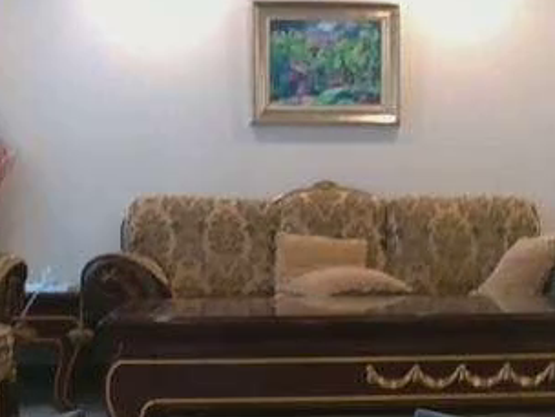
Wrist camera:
Relative to the camera, pixel [296, 66] sits at a depth of 13.0 ft.
Looking through the camera, pixel [64, 48] is about 12.5 ft away.
The depth of pixel [64, 291] is 9.5 ft.
The Euclidean distance from pixel [322, 154] to pixel [64, 291] measures 5.4 ft.
In camera coordinates, pixel [322, 154] has a depth of 12.9 ft.
